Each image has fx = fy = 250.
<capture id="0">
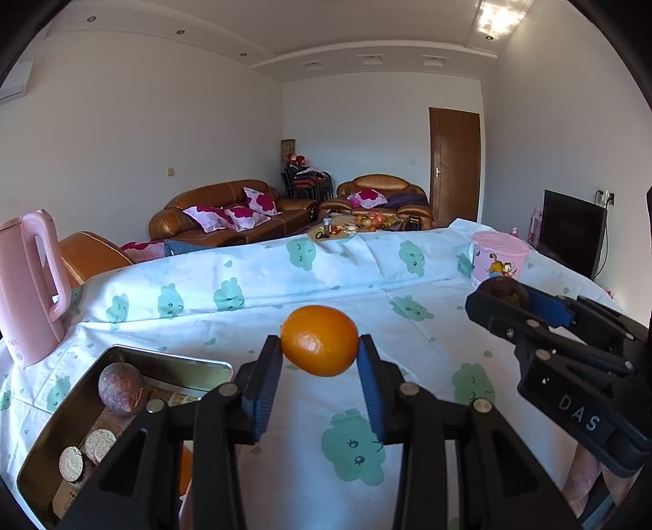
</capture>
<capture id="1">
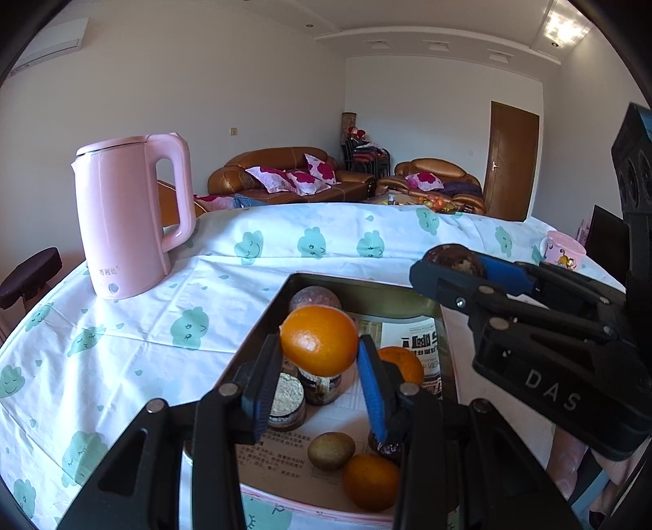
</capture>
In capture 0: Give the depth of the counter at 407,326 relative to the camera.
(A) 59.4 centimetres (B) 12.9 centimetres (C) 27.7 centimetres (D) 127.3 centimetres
(C) 27.7 centimetres
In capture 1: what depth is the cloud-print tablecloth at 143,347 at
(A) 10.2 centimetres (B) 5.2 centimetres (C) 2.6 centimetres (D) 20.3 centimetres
(D) 20.3 centimetres
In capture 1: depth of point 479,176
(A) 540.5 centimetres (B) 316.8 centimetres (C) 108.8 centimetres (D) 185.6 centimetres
(B) 316.8 centimetres
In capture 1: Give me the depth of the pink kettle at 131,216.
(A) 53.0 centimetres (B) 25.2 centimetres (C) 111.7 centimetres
(B) 25.2 centimetres
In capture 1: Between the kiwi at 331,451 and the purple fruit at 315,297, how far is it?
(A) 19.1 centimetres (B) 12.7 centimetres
(B) 12.7 centimetres
